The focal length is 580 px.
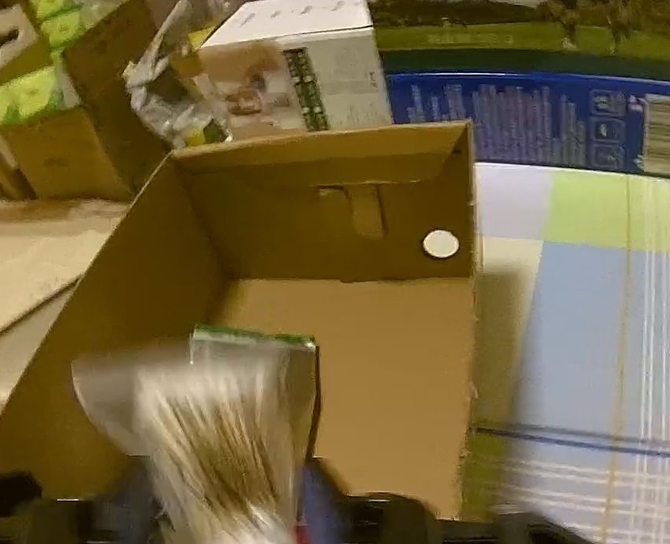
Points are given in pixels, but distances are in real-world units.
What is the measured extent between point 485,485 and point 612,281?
185 mm

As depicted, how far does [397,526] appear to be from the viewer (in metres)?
0.084

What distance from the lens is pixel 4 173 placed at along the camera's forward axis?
128.1cm

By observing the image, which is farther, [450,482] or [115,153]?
[115,153]

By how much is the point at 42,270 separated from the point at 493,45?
96.5cm

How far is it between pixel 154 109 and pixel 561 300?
0.980m

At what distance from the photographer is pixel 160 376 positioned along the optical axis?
0.144 m

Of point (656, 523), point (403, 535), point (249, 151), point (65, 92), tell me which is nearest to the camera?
point (403, 535)

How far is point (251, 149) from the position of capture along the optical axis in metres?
0.389

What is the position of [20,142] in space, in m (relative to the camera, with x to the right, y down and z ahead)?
(-0.679, -0.303, 1.157)

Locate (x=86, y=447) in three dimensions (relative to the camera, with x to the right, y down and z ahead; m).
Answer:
(-0.139, 0.100, 0.303)

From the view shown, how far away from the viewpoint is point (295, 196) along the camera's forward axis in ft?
1.344

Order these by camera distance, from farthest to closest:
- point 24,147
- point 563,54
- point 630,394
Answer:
point 24,147, point 563,54, point 630,394

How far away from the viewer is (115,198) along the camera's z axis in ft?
4.059

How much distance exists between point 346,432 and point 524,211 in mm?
244

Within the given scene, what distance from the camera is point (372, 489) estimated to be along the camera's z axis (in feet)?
1.065

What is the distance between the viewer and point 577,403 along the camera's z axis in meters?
0.340

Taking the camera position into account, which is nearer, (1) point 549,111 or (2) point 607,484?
(2) point 607,484

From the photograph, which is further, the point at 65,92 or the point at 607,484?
the point at 65,92

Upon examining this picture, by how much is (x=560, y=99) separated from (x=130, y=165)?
3.278ft

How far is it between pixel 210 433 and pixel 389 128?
265 mm

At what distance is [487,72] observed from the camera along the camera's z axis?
47.5 centimetres

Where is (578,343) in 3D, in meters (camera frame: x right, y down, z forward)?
(0.165, 0.044, 0.371)
